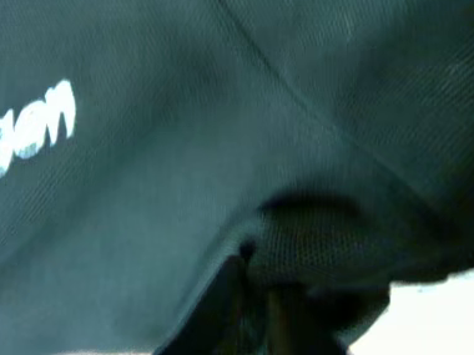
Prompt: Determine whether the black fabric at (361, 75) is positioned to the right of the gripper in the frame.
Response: Yep

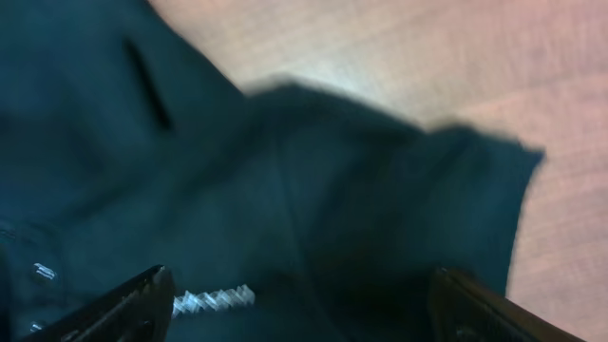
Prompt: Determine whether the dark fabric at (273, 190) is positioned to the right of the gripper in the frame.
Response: Nope

